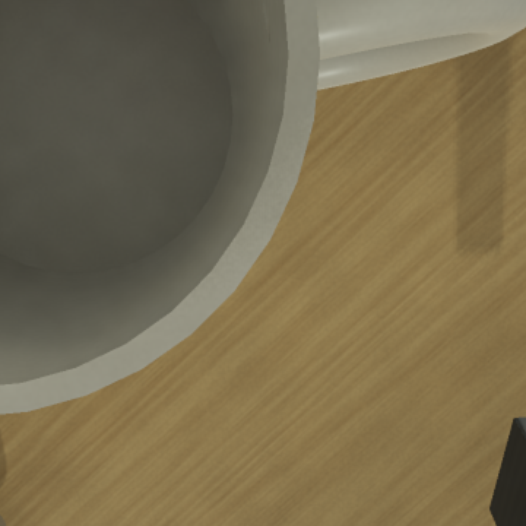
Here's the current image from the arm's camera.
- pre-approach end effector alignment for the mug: left by 0.036 m and up by 0.042 m
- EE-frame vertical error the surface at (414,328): up by 0.009 m
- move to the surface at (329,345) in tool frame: right by 0.026 m, up by 0.006 m and forward by 0.029 m
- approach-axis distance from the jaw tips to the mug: 0.038 m
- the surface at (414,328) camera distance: 0.160 m
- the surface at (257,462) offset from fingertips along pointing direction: 0.019 m
